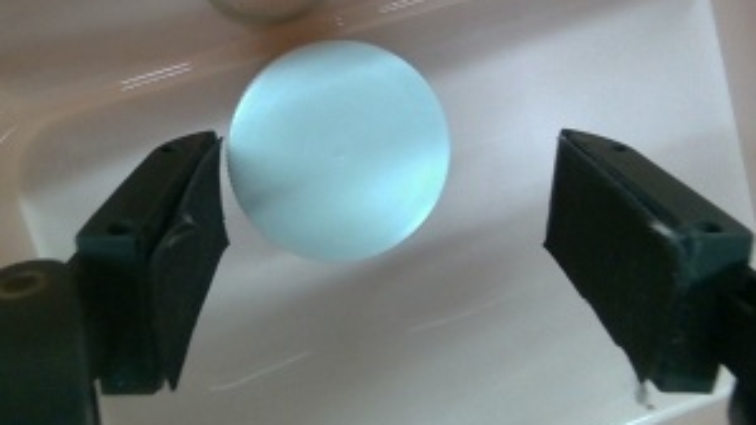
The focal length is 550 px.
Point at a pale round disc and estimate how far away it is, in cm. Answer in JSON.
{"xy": [340, 145], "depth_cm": 8.4}
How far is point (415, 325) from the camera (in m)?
0.161
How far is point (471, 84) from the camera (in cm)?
15.4
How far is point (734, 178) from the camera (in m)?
0.167
